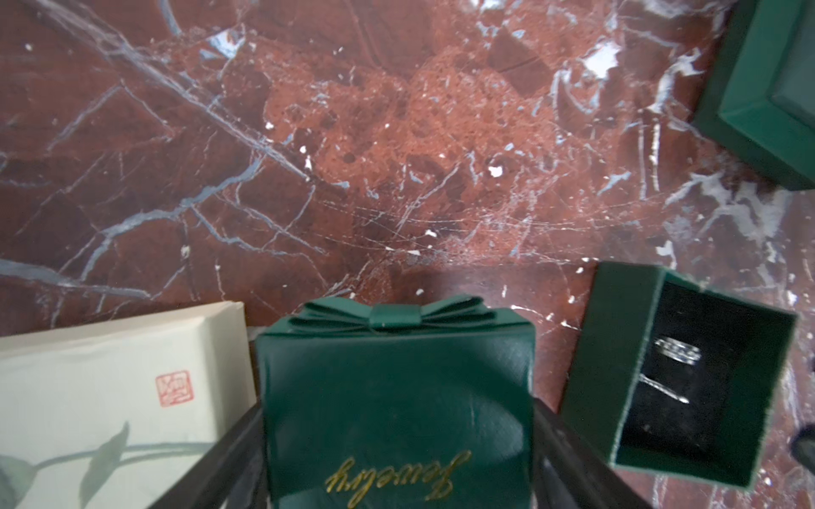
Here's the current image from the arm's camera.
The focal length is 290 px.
Which way should the cream box near 111,388 slide to reach the nearer side edge of the photo, left or right?
left
Suppose the open green box near 612,352 gets bumped leftward in the photo. Does that move it toward the centre?
yes
